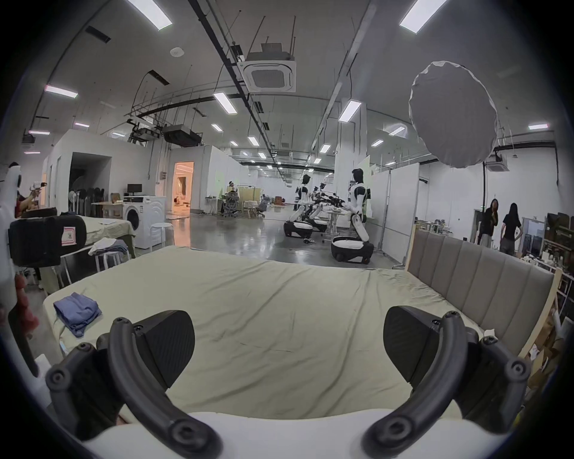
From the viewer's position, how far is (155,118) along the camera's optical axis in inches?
187.52

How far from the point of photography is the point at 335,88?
3538 millimetres

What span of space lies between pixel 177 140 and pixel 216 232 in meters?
4.916

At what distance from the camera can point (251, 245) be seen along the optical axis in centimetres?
329.2

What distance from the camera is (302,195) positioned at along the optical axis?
4022 millimetres

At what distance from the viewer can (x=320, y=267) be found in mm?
1135

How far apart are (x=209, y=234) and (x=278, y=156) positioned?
6.635 meters

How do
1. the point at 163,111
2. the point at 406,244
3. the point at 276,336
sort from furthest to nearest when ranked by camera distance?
the point at 163,111 > the point at 406,244 > the point at 276,336

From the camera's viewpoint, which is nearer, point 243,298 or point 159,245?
point 243,298

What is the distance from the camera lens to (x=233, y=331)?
0.469 meters

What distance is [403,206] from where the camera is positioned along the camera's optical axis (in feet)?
8.390

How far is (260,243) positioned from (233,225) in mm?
2242

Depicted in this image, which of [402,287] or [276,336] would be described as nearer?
[276,336]

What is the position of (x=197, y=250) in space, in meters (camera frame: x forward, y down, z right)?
(1.199, 0.160, -0.695)

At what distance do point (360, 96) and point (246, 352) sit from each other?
7.498 metres

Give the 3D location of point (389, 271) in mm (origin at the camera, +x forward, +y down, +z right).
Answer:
(1118, 315, 781)

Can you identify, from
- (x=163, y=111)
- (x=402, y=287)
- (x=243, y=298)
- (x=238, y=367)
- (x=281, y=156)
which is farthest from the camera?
(x=281, y=156)

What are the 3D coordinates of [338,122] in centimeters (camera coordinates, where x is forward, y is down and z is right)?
(571.3, -427.4, 207.2)

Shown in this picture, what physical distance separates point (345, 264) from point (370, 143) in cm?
824.8

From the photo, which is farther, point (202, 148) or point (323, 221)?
point (202, 148)

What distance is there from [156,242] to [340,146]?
6.440 meters

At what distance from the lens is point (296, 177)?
8.581 metres

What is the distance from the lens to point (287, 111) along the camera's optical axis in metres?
6.788
